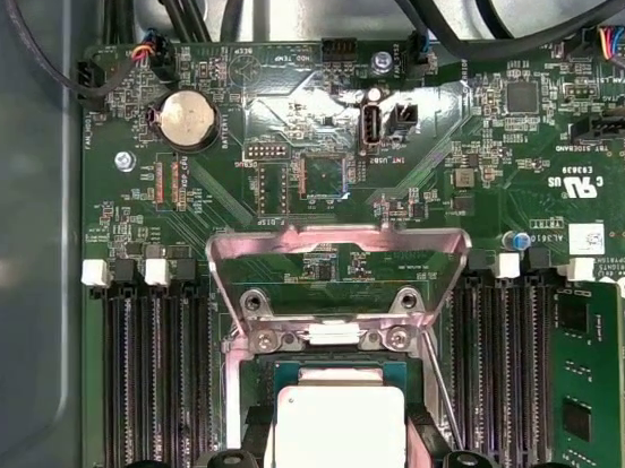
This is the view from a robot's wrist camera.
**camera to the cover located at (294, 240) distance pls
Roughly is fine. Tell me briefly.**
I'd estimate 16 centimeters.

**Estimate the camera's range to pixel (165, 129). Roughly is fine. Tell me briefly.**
It's roughly 16 centimeters from the lens.

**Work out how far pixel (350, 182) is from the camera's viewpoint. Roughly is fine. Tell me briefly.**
It's 16 centimeters away.

